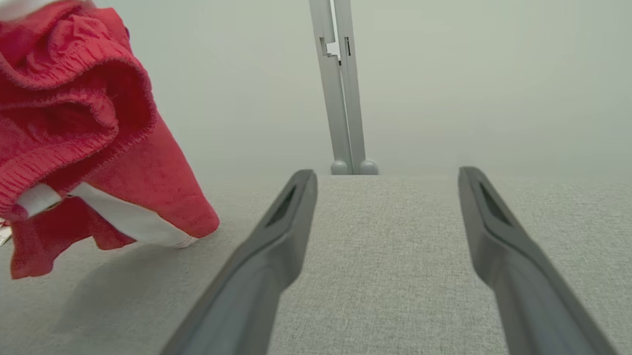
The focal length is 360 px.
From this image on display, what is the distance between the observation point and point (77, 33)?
20.6 cm

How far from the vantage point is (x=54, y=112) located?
214mm

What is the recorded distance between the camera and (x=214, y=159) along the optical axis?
0.901 meters

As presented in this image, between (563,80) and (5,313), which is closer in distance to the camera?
(5,313)

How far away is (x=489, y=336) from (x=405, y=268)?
8.2 cm

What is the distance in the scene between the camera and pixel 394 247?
1.030 ft

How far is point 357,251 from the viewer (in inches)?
12.49

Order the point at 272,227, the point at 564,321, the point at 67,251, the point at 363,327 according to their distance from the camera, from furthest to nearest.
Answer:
the point at 67,251
the point at 363,327
the point at 272,227
the point at 564,321

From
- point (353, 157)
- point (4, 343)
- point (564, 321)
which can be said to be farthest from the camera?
point (353, 157)

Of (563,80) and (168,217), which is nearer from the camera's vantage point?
(168,217)

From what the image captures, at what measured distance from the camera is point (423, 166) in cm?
73.4

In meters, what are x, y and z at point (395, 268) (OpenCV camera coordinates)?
(0.065, 0.074, 0.291)

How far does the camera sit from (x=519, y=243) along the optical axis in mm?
74

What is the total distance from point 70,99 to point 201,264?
0.607 ft

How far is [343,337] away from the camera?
0.247 metres

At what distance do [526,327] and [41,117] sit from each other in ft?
0.802

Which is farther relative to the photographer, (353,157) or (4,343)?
(353,157)

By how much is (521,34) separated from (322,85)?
38.5cm

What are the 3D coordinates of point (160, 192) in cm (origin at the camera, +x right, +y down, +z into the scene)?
(-12.2, 1.1, 30.9)

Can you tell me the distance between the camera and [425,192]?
15.70 inches

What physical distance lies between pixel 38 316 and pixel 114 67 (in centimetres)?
22.9

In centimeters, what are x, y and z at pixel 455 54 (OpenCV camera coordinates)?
(25.3, -22.4, 60.7)

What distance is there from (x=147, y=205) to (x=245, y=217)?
114 mm
